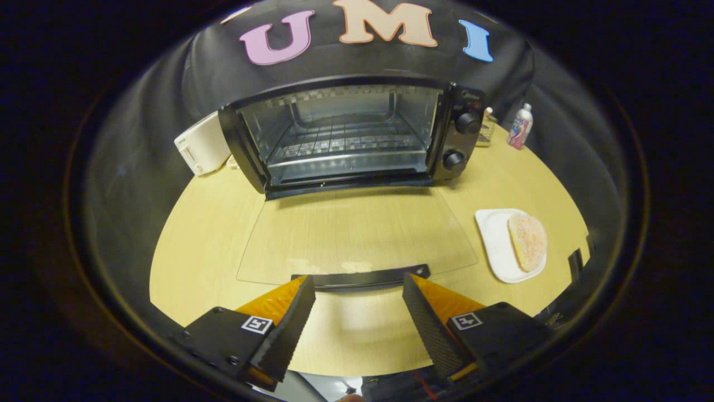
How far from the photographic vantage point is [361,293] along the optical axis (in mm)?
190

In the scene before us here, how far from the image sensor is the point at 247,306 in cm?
7.9

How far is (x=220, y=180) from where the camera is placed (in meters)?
0.345

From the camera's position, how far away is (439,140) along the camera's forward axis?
0.698 ft

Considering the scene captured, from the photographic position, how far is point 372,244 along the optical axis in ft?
0.763

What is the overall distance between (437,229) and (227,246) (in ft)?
1.069

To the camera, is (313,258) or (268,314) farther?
(313,258)

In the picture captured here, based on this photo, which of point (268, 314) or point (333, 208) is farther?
point (333, 208)

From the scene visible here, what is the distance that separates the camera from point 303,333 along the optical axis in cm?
15.5

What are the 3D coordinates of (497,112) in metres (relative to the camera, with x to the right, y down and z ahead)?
(0.666, -0.535, 0.572)

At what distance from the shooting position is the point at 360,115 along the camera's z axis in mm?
386

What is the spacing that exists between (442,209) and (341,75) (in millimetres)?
251

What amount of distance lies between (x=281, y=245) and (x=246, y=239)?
0.222 ft

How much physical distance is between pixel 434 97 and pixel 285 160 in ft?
0.793

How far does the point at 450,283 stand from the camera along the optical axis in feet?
0.622

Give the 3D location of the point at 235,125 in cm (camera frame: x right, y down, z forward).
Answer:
(-15.0, -11.3, 15.8)

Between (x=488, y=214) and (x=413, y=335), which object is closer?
(x=413, y=335)
